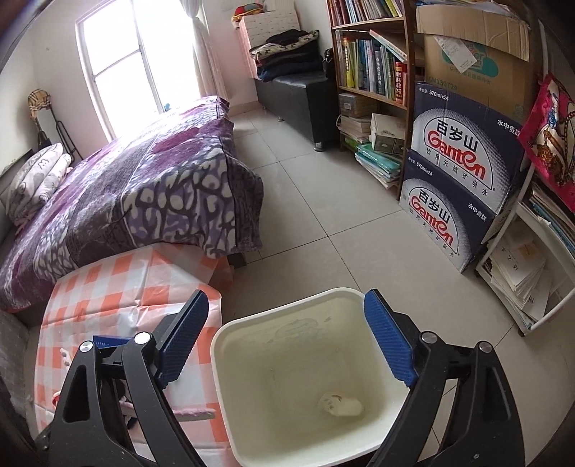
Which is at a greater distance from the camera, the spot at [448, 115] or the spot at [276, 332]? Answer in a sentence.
Seen from the camera, of the spot at [448, 115] and the spot at [276, 332] the further one is the spot at [448, 115].
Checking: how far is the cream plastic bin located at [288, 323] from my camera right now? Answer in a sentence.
The range from the camera to the cream plastic bin located at [288, 323] is 12.1 inches.
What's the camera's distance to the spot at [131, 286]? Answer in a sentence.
In this image, the depth of the spot at [131, 286] is roughly 13.4 inches.
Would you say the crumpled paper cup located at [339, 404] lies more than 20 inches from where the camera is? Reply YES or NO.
NO.
